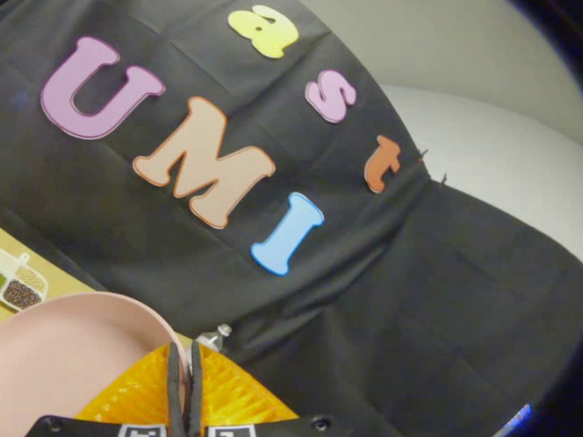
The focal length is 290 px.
depth from camera for the surface at (314,321)
Measure in m. A rough figure will do.
around 1.18m
For this image, is the camera closer to the surface at (386,141) or not, when compared with the surface at (278,383)? (Y/N)
N
Give me the depth of the surface at (250,33). Measure in m. A rough figure will do.
around 0.83m
